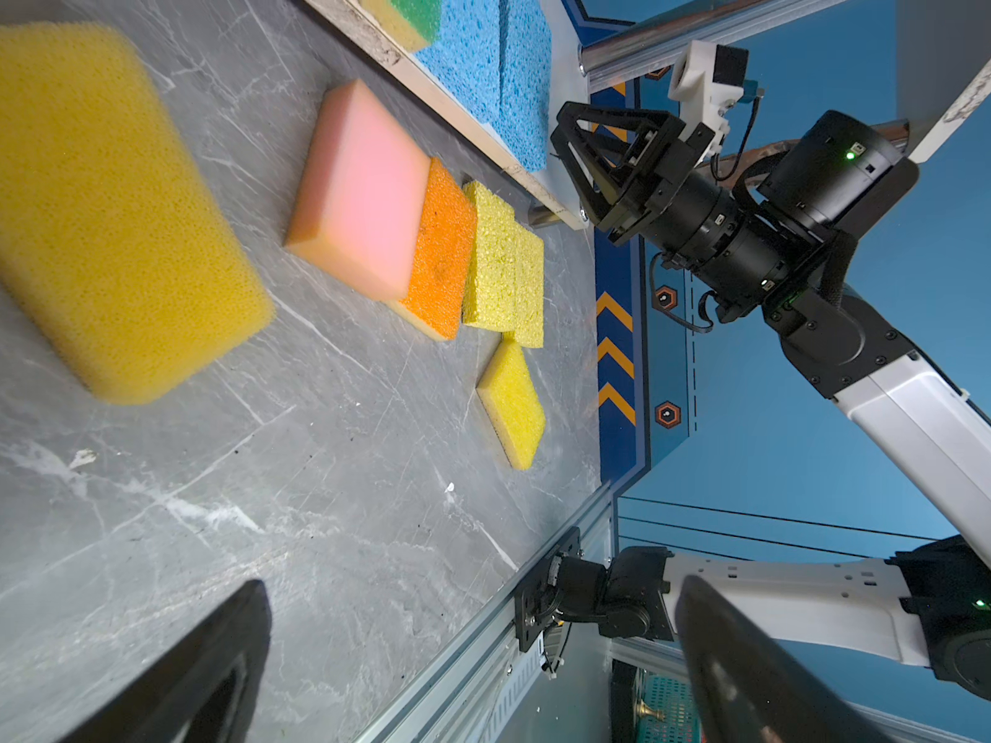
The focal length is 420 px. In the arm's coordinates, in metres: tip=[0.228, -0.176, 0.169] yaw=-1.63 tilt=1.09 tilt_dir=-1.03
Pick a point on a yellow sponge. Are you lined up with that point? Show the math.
Yellow sponge: pixel (69, 192)
Spot straight below the gripper: (152, 507)
Error right in the image ≈ -0.038 m
Error up in the image ≈ 0.107 m
Image right, in the arm's axes = (cos(yaw), sin(yaw)) = (cos(-1.63), sin(-1.63)) = (-0.059, -0.998)
Image up, in the arm's axes = (-sin(yaw), cos(yaw)) = (0.998, -0.059)
Move = error right × image right + error up × image up = -0.038 × (-0.059, -0.998) + 0.107 × (0.998, -0.059) = (0.109, 0.032) m
Target = tip + move = (0.228, -0.176) + (0.109, 0.032) = (0.337, -0.144) m
Distance to move = √(0.109² + 0.032²) = 0.114 m
Lined up (within 0.02 m)? 0.114 ≥ 0.02, so no
